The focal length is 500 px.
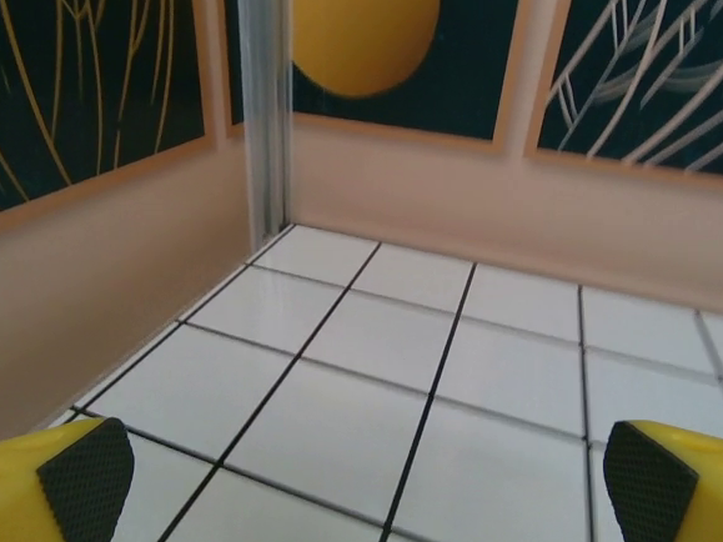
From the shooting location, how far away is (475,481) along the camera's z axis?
10.96 inches

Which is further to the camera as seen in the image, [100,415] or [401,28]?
[401,28]

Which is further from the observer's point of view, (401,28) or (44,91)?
(401,28)

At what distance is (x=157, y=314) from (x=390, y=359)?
0.682ft

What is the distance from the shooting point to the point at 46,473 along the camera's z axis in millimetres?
72

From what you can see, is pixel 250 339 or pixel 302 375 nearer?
pixel 302 375

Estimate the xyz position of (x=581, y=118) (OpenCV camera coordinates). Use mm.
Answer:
(199, -139, 443)

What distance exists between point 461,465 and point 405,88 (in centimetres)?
35.5

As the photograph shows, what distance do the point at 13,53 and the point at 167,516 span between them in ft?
0.891

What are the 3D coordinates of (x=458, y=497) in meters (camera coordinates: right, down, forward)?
(0.053, 0.123, 0.268)

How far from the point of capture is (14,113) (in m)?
0.287

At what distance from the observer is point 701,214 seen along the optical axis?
0.442 metres

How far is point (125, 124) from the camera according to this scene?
368mm

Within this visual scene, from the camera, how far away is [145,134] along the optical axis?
1.276ft

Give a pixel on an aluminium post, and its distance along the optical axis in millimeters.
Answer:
(264, 98), 513 millimeters

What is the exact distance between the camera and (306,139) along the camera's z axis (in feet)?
1.791

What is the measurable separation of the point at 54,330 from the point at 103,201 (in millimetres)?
97

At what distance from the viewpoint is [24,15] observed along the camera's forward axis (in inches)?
11.06
